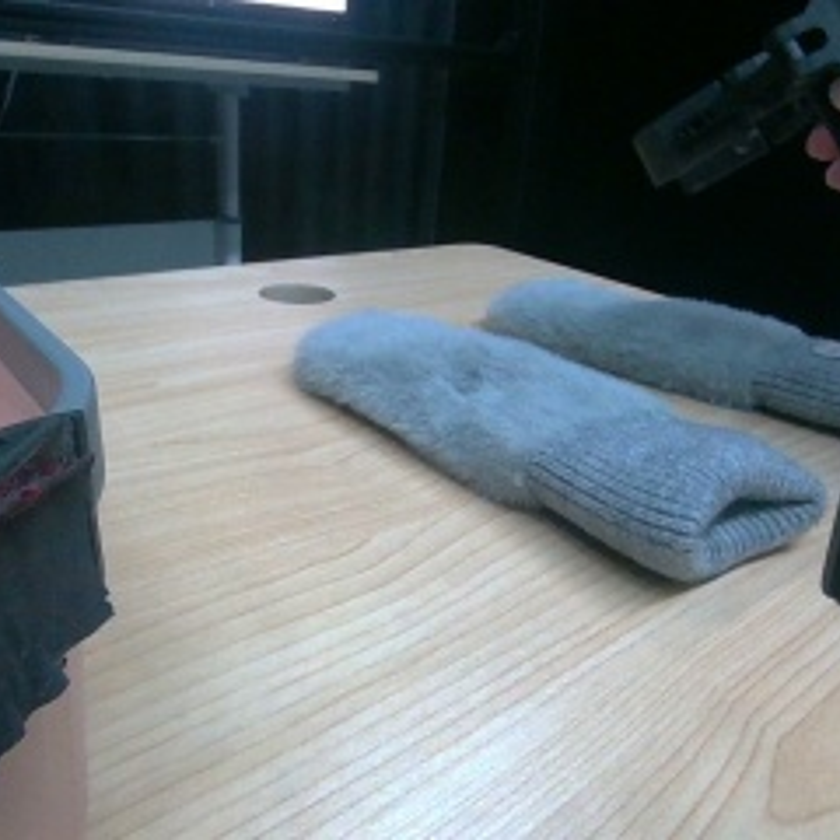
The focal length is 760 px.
Measured end to end, the fluffy grey glove at [530, 425] is approximately 0.21 m.
From the lens, the fluffy grey glove at [530, 425] is about 0.27 m away.
